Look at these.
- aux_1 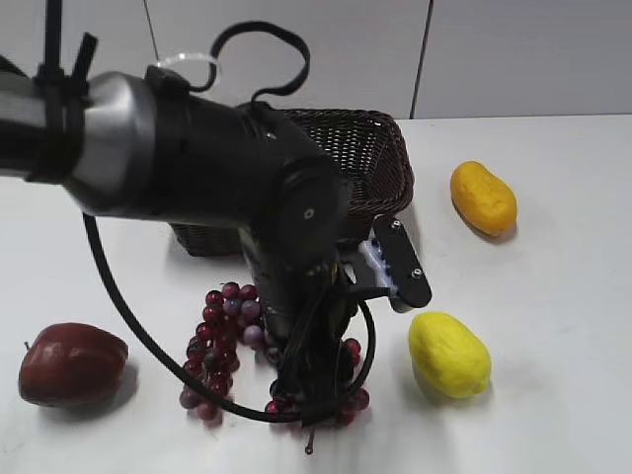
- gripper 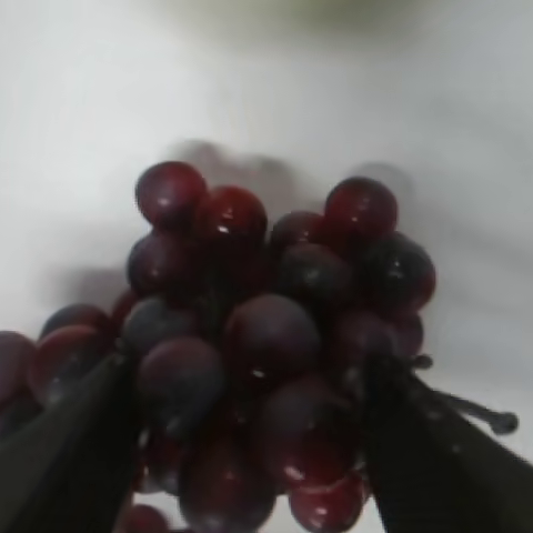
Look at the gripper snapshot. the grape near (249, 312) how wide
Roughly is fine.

approximately 20 mm

